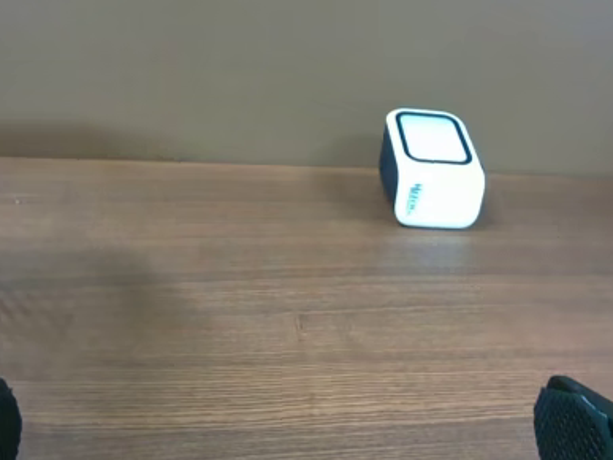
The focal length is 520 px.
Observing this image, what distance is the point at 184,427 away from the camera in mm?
293

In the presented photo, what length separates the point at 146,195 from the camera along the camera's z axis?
1.731 ft

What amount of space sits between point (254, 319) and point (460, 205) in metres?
0.26

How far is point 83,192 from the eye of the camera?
0.52m

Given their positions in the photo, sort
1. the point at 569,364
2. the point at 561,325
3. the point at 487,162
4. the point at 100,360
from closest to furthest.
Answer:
the point at 100,360, the point at 569,364, the point at 561,325, the point at 487,162

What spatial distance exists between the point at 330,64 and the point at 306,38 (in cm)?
4.0

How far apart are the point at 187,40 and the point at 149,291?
29.6 cm

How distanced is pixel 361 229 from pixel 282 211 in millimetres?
83

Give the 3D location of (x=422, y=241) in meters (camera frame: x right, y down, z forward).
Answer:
(0.112, 0.011, 0.509)

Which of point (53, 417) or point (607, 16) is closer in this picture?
point (53, 417)

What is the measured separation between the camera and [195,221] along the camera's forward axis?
0.50 metres

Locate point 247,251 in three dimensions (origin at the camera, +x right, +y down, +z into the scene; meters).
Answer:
(-0.053, 0.019, 0.460)

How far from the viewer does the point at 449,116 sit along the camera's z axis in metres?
0.58

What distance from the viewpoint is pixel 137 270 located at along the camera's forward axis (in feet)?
1.37

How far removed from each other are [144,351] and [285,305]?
0.368 ft

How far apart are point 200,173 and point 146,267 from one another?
193 millimetres

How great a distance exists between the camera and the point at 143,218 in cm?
48.9

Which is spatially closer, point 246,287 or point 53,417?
point 53,417

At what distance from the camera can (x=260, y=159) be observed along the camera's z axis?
635mm

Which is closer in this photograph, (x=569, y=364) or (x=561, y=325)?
(x=569, y=364)

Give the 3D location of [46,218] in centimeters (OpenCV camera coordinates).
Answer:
(-24.4, -1.1, 46.9)

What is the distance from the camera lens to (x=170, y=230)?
1.566ft

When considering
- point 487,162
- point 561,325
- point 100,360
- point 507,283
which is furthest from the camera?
point 487,162
